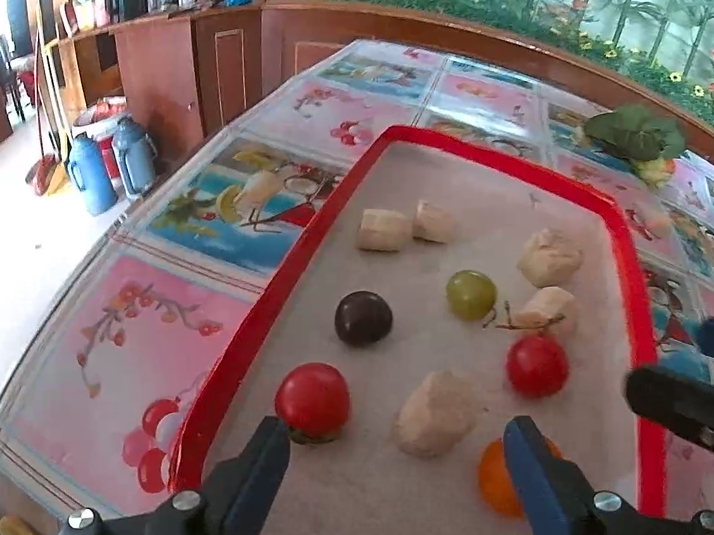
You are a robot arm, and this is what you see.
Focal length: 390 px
Do you know how wide the red tomato at 313,400 is? I need it in centimetres.

Around 3.0 cm across.

Between the red tomato-like fruit at 535,360 and the orange fruit at 497,489, what's the distance? I need it in centimetres.

Around 6.4 cm.

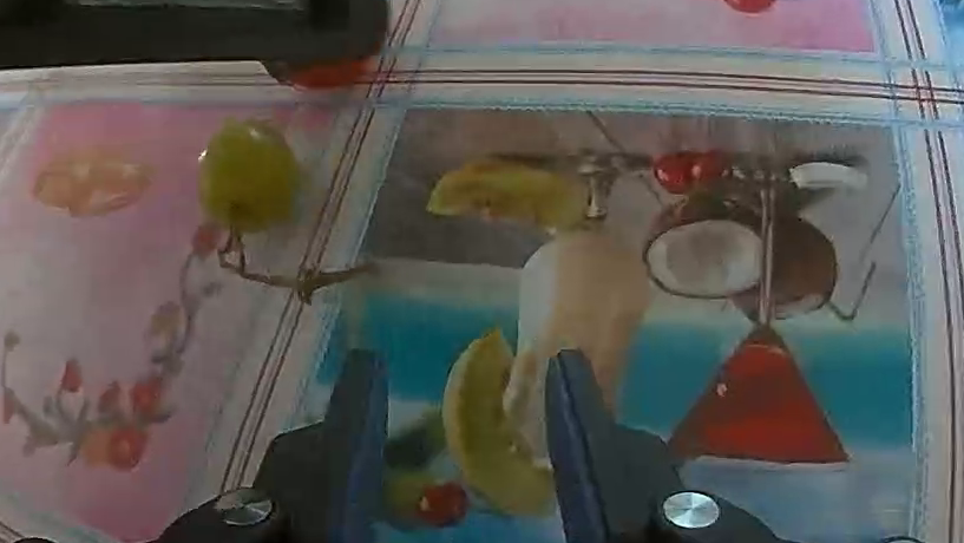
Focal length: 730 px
Do you know how wide the green fruit at 249,169 is? I need it in centimetres.

Around 2.5 cm across.

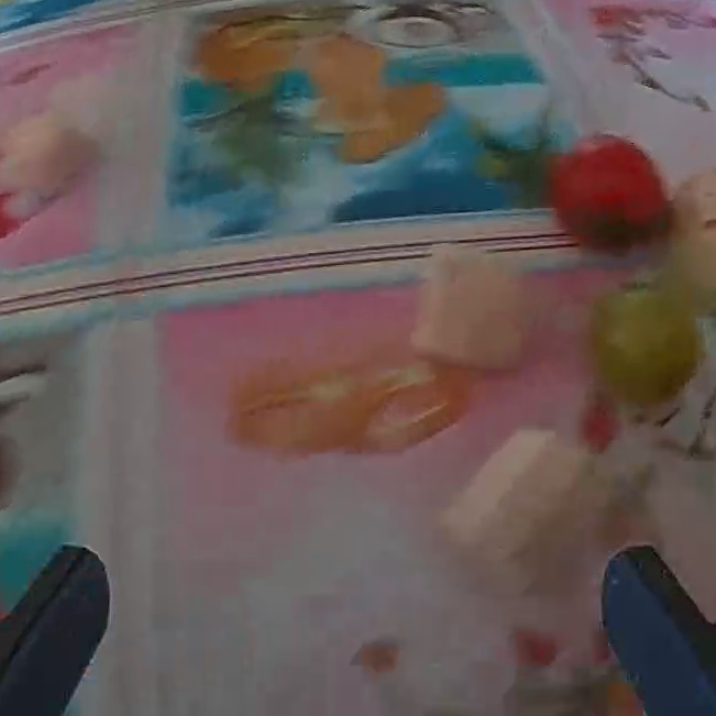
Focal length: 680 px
Do you know how wide the pale fruit chunk at 469,301 is? I need it in centimetres.

Around 2.3 cm across.

